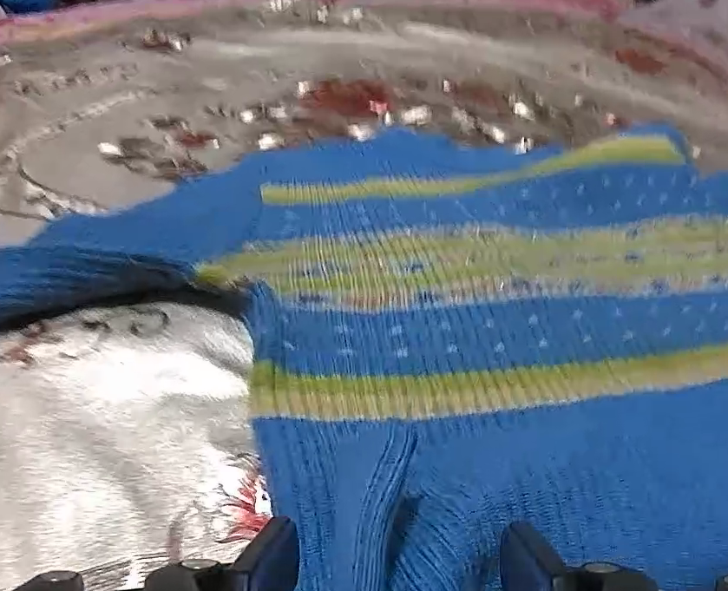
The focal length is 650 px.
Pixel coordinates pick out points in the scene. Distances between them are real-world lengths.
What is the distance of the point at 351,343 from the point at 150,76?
46.1 cm

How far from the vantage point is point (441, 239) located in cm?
32.8

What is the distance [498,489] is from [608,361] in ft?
0.328

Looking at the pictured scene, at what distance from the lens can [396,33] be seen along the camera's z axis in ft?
2.513

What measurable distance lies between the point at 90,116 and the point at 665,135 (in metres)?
0.440

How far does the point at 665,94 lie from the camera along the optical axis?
0.746m

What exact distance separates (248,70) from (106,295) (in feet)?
1.375

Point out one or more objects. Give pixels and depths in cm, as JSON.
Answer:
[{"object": "small blue knit sweater", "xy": [508, 338], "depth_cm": 27.5}, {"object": "shiny floral bedspread", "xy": [49, 459], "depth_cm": 20.9}]

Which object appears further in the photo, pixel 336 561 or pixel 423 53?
pixel 423 53

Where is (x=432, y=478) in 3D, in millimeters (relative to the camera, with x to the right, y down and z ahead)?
(23, 60, 208)

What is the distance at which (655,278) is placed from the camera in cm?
32.2

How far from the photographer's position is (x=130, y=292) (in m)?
0.282

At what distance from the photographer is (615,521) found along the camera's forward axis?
0.642 feet

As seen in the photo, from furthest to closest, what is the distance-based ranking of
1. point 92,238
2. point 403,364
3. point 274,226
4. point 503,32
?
point 503,32 > point 274,226 > point 92,238 > point 403,364

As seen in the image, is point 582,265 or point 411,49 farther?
point 411,49

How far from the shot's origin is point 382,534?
18.0 cm

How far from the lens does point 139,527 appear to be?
0.193 meters

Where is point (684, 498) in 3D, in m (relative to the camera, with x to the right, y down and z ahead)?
(0.118, 0.072, 0.208)
